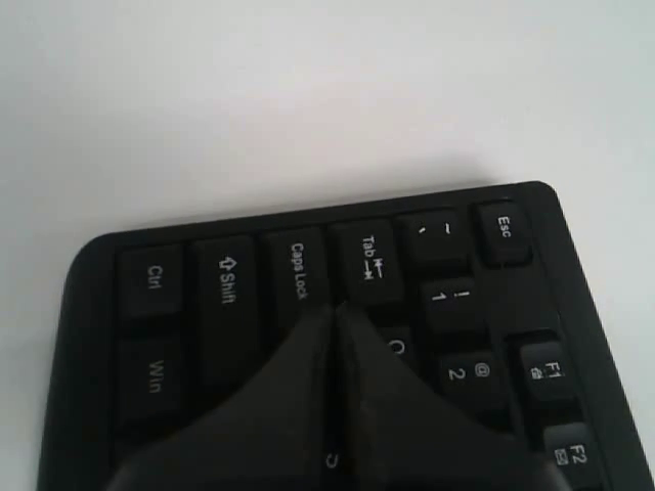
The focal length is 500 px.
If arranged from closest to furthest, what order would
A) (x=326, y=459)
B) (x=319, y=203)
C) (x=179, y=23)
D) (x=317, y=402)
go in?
(x=317, y=402)
(x=326, y=459)
(x=319, y=203)
(x=179, y=23)

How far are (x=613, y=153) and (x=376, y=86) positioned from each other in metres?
0.08

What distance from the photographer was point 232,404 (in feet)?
0.24

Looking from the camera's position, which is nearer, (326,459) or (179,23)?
(326,459)

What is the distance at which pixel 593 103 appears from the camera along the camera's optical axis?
6.72 inches

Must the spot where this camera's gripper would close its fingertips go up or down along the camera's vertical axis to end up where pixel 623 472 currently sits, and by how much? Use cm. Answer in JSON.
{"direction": "down", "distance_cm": 2.4}

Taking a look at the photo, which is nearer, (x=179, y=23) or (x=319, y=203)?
(x=319, y=203)

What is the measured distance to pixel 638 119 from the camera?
0.555ft

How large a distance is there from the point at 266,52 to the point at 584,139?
11.0 centimetres

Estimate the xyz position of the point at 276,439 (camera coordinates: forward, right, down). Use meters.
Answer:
(0.061, -0.006, 0.026)

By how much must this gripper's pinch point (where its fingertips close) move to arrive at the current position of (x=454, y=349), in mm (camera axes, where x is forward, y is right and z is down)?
(6, 30, -3)

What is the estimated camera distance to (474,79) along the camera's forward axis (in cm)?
17.3

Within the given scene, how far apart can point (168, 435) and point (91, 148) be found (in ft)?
0.30

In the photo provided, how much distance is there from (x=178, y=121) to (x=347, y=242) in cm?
7.1

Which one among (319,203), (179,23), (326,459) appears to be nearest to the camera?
(326,459)

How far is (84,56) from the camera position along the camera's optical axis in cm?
17.0

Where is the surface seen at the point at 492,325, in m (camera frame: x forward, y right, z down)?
(0.130, 0.043, 0.026)

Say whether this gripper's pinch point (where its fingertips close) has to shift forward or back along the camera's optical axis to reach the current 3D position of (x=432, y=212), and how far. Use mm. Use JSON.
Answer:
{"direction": "forward", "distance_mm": 19}

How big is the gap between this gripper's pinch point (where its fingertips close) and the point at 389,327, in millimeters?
18

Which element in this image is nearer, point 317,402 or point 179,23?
point 317,402

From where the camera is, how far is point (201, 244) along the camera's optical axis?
13.5cm

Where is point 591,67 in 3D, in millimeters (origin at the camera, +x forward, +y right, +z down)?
(176, 91, -55)

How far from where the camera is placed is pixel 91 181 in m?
0.15

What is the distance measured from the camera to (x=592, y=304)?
5.27 inches

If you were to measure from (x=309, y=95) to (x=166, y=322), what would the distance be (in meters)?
0.09

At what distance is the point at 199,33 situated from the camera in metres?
0.17

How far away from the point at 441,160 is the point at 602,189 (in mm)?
51
